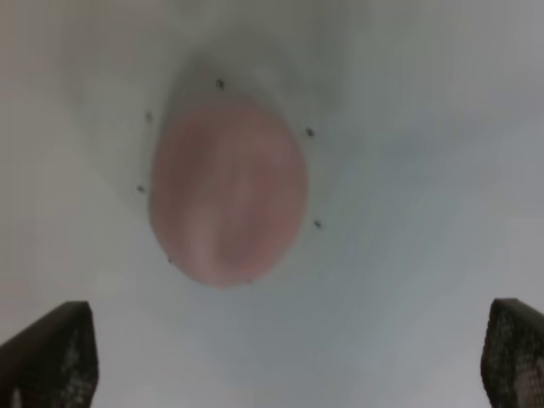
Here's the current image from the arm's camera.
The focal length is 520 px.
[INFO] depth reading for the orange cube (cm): not in the image
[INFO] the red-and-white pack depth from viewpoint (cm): no red-and-white pack visible
[INFO] peach position in the image: (228,189)
[INFO] the spot at (64,210) depth value (cm): 22
